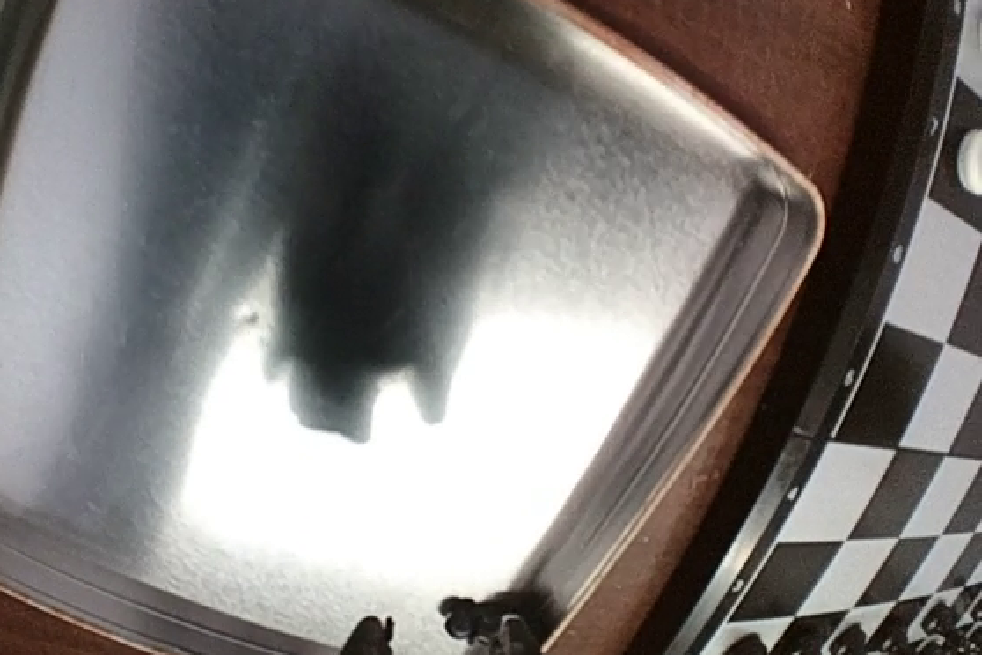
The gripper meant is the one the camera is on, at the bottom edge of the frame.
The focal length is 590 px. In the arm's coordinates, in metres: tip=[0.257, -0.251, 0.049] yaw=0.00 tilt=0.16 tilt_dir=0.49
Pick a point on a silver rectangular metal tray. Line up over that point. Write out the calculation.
Silver rectangular metal tray: pixel (342, 282)
Spot straight below the gripper: (415, 504)
Gap right in the image ≈ -0.014 m
Gap up in the image ≈ 0.053 m
Image right, in the arm's axes = (cos(yaw), sin(yaw)) = (cos(0.00), sin(0.00)) = (1.000, 0.000)
Image up, in the arm's axes = (-sin(yaw), cos(yaw)) = (0.000, 1.000)
Move = gap right * image right + gap up * image up = -0.014 * (1.000, 0.000) + 0.053 * (0.000, 1.000) = (-0.014, 0.053) m
Target = tip + move = (0.257, -0.251) + (-0.014, 0.053) = (0.243, -0.198) m
Distance to move = sqrt((-0.014)^2 + 0.053^2) = 0.055 m
Already lined up (within 0.02 m)? 0.055 >= 0.02, so no
